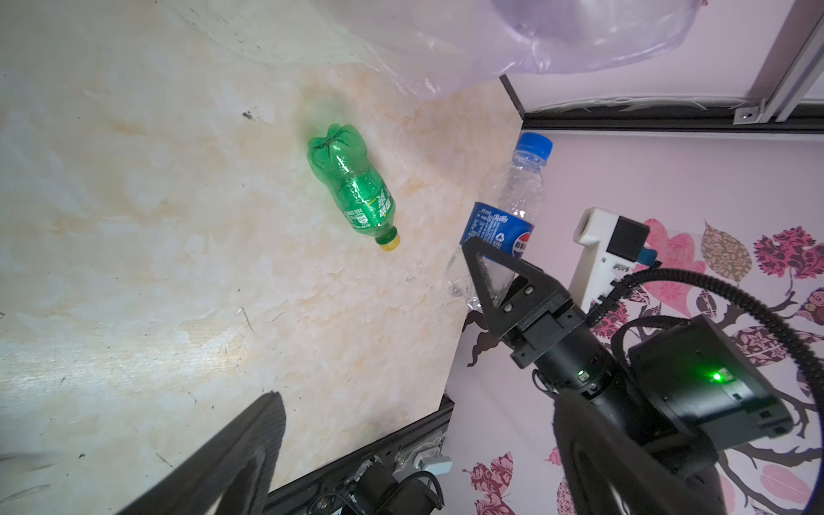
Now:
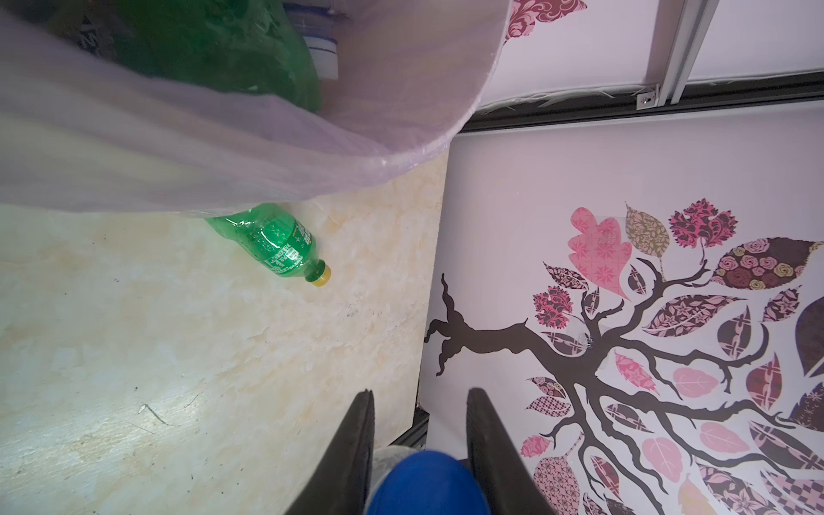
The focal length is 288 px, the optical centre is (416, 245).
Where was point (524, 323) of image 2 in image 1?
hidden
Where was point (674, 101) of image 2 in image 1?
[780, 119]
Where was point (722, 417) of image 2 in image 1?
[790, 462]
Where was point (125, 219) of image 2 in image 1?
[259, 130]
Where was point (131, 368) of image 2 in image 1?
[238, 269]
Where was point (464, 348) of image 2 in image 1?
[501, 343]
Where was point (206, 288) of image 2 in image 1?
[305, 214]
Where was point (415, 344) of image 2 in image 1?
[455, 328]
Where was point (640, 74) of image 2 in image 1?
[744, 88]
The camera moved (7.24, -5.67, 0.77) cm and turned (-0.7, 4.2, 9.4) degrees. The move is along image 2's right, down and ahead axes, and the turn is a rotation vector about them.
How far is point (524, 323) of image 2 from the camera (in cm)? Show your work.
In image 1: hidden, so can't triangulate
Depth ≈ 65.5 cm
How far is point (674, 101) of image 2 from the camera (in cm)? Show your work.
In image 1: (780, 119)
Lens distortion: small, but non-square pixels can throw off triangulation
Depth ≈ 50.9 cm
